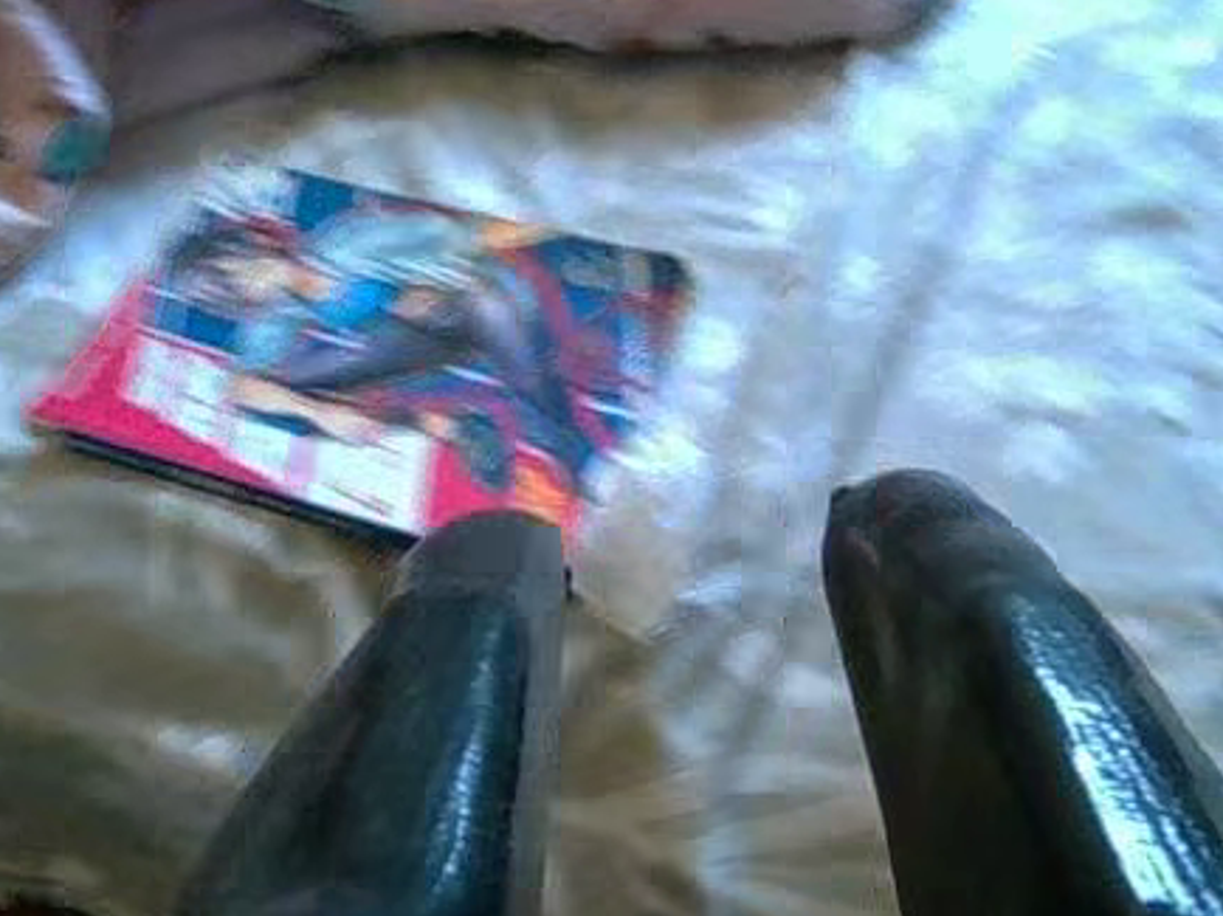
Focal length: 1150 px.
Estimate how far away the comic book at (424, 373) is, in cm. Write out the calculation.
Real size ≈ 20.7 cm
Endpoints: (117, 303), (631, 420)
Size in the image = √((631 − 117)² + (420 − 303)²) = 527 px
Distance from the camera = focal length × real size / size in the image = 1150 × 20.7 / 527 = 45.2 cm
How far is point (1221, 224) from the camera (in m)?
0.504
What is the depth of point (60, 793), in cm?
42.5
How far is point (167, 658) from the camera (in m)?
0.384
